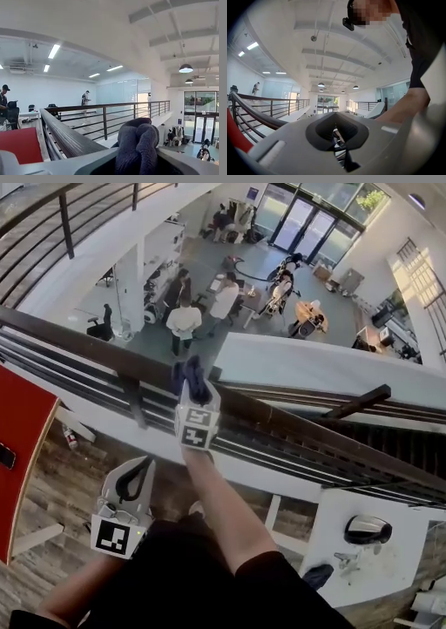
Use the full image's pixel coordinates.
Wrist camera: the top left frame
- Give me the range from the camera to the spot at pixel (213, 159). A rough figure will do.
- Approx. 6 feet
- Tell me which of the spot at pixel (159, 109) and the spot at pixel (138, 81) is more distant from the lens.
- The spot at pixel (138, 81)
- Estimate the camera's range to the spot at pixel (174, 117). A rough figure will do.
- Approx. 18 feet
- checking depth order, the spot at pixel (164, 57) or the spot at pixel (146, 30) nearer the camera?
- The spot at pixel (146, 30)
- From the camera's point of view, is the spot at pixel (105, 40) more than 4 feet away?
- Yes
